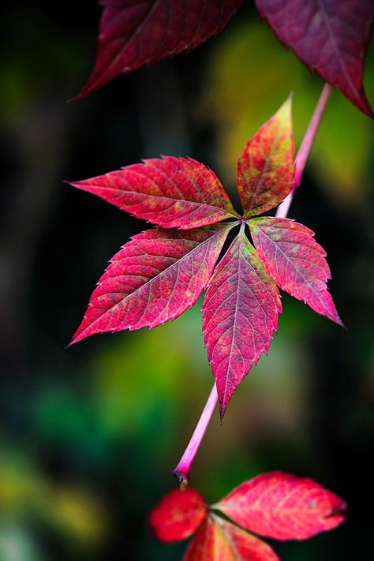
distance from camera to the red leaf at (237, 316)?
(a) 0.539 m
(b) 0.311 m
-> (b)
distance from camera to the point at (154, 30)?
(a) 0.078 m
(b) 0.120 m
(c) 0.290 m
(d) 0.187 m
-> (c)
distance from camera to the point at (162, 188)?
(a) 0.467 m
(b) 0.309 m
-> (b)
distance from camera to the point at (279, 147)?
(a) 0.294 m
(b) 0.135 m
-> (a)
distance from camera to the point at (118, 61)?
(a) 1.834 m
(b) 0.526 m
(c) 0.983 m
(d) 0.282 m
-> (d)
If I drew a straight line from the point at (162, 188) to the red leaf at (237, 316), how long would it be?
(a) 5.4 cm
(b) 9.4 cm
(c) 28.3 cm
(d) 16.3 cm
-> (a)
